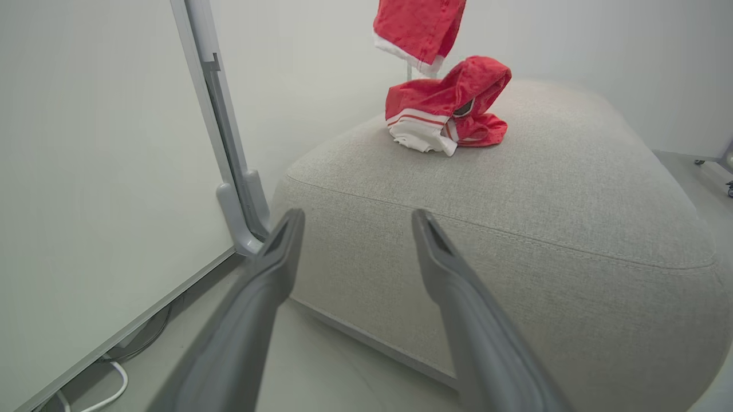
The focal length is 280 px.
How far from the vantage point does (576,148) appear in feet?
1.212

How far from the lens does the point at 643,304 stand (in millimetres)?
227

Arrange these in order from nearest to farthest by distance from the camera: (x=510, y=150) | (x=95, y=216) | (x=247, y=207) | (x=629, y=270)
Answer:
1. (x=629, y=270)
2. (x=510, y=150)
3. (x=95, y=216)
4. (x=247, y=207)

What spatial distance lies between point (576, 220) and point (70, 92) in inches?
25.75

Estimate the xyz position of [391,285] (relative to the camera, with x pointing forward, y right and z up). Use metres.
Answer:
(0.350, 0.031, -0.111)

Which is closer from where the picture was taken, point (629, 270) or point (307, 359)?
point (629, 270)

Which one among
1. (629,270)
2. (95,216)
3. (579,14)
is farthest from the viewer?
(579,14)

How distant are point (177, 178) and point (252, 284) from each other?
1.910 ft

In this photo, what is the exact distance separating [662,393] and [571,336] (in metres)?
0.099

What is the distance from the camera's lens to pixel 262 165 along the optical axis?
731mm

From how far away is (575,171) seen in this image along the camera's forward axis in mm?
321

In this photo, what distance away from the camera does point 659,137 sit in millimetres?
949

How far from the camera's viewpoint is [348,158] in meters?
0.417

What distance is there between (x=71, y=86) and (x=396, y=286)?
1.735ft

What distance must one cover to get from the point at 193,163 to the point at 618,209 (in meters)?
0.672

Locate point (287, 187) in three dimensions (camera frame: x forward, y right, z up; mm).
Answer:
(428, -121, 13)

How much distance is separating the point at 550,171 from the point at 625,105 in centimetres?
102.4

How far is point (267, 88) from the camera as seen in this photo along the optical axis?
2.269 feet

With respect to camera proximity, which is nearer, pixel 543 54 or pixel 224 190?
pixel 224 190

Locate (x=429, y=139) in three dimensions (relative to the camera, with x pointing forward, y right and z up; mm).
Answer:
(376, 84, 77)

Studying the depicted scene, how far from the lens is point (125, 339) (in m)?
0.540

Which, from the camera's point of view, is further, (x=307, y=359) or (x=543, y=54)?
(x=543, y=54)

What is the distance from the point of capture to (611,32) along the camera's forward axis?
36.10 inches
